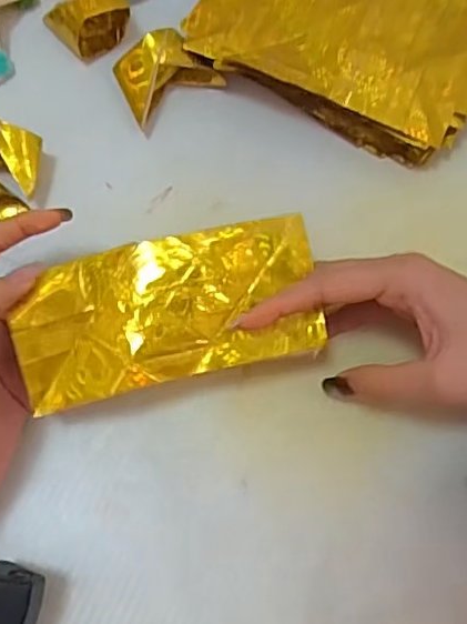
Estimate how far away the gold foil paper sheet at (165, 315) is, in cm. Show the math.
Edge pixels: (9, 335), (312, 265)
Real span ≈ 15.2 cm
Span in the image = √((312 − 9)² + (335 − 265)²) = 311 px
Focal length ≈ 640 px
Depth = focal length × real span ÷ span in the image = 640 × 15.2 ÷ 311 = 31.3 cm
